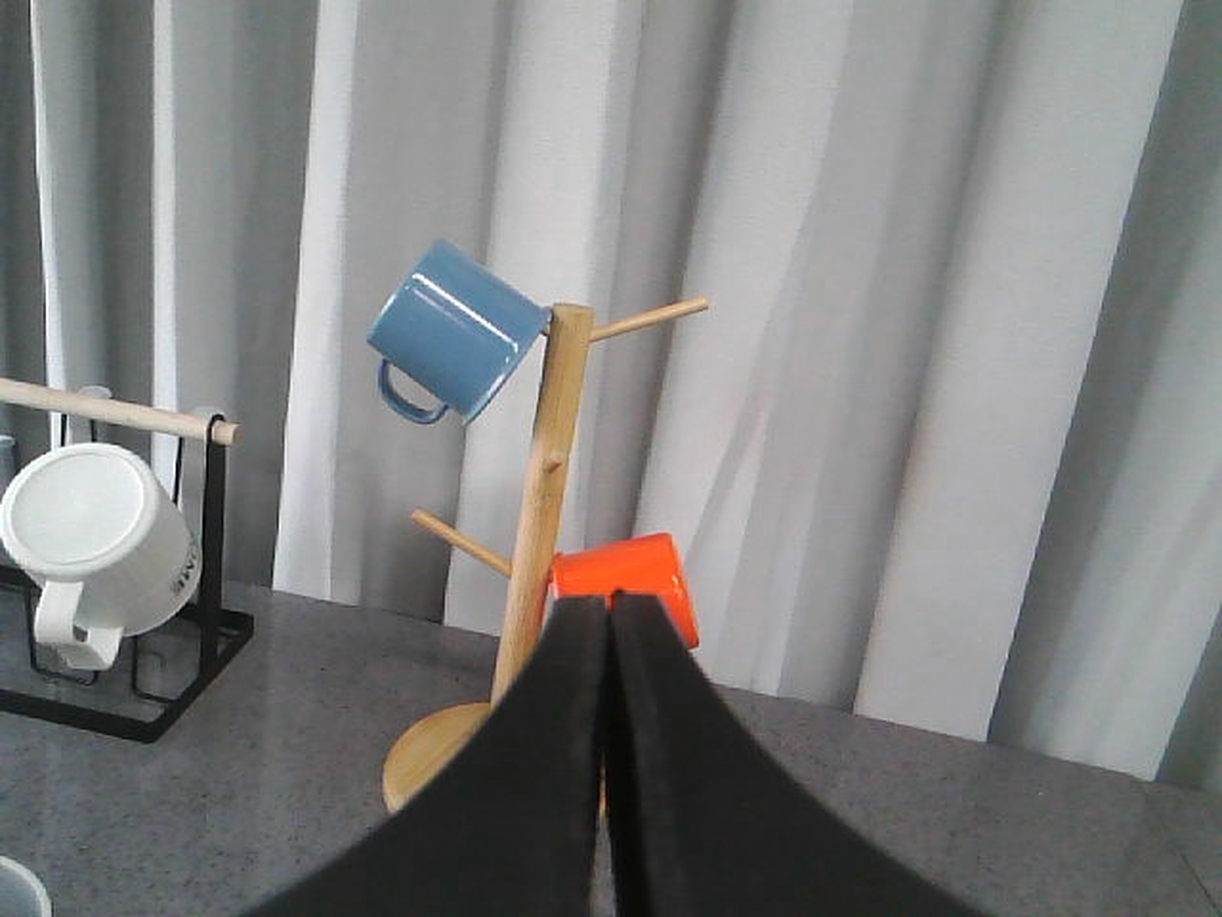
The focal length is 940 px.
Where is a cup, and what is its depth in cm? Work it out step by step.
Pixel: (455, 325)
Edges: (386, 303), (503, 381)
Span in pixels = sqrt((503 - 386)^2 + (381 - 303)^2) = 141 px
True span ≈ 6.7 cm
Distance = focal length * true span / span in pixels = 940 * 6.7 / 141 = 44.7 cm
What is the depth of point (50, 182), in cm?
65.4
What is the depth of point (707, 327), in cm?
62.0
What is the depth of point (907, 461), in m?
0.644
